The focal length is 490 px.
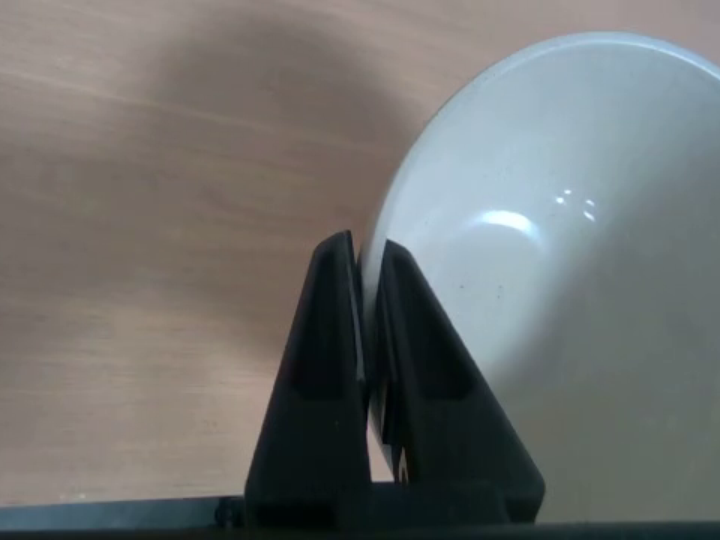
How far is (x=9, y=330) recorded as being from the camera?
158 mm

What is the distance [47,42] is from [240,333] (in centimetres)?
13.8

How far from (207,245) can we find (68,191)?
0.055 meters

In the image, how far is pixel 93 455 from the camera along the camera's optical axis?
0.529 feet

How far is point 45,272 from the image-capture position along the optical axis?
16.7 cm

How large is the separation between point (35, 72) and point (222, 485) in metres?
0.173

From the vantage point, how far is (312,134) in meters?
0.223

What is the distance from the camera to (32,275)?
0.165m

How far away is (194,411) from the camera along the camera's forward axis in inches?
7.04

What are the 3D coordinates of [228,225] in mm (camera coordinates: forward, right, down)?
(198, -54, -18)

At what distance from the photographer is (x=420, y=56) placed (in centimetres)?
25.7

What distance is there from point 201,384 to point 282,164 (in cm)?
9.9

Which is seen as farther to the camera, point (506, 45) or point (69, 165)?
point (506, 45)

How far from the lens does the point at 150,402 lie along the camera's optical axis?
6.79 inches

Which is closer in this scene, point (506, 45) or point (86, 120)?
point (86, 120)

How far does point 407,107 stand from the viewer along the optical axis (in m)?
0.246

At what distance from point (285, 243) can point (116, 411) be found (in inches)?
3.61

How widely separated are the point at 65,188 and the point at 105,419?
0.284 ft

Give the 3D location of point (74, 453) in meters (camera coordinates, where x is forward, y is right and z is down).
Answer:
(0.159, -0.098, 0.063)

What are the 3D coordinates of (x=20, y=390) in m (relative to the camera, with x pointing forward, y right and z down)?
(0.155, -0.114, 0.041)
